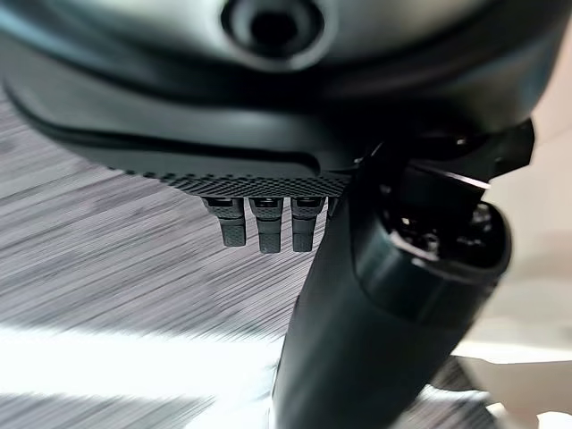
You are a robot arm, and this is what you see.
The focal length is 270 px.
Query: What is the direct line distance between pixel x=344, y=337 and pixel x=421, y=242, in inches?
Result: 1.5in
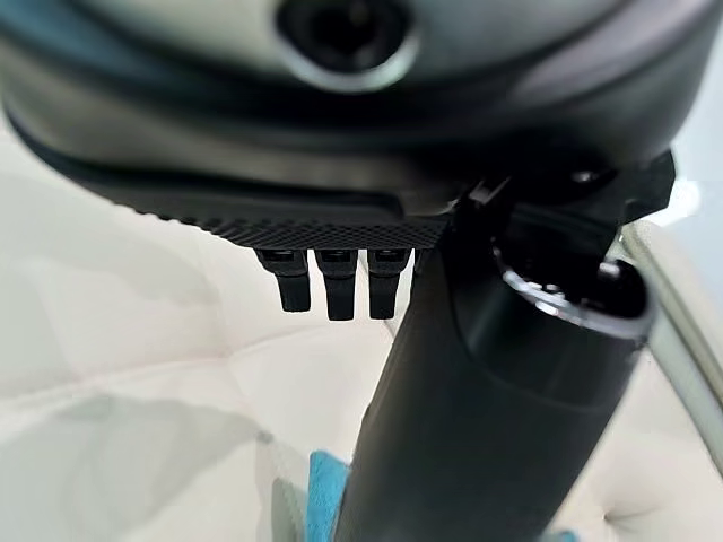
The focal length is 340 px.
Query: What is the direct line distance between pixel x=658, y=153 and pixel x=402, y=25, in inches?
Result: 1.9in
